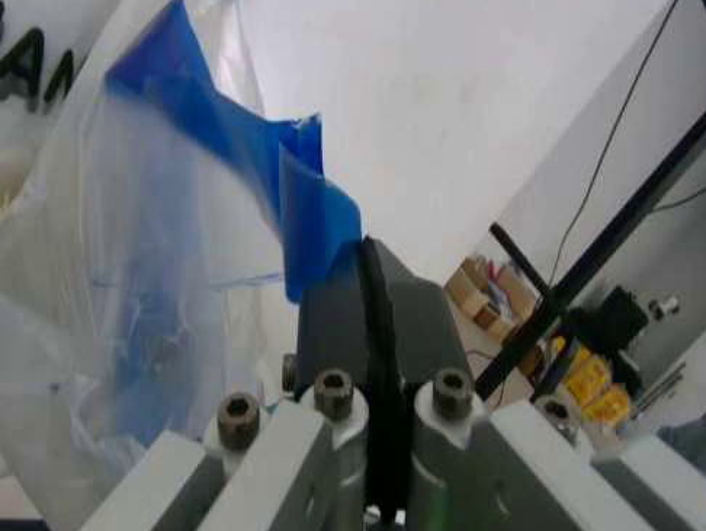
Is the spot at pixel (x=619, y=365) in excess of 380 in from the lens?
no

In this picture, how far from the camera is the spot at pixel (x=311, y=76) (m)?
around 0.409 m

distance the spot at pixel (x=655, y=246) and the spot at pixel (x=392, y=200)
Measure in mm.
around 5034 mm

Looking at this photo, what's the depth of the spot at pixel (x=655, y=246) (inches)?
around 184.4 in

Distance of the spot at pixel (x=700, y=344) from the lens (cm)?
around 439.6 cm

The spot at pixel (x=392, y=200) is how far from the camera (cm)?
around 54.3 cm

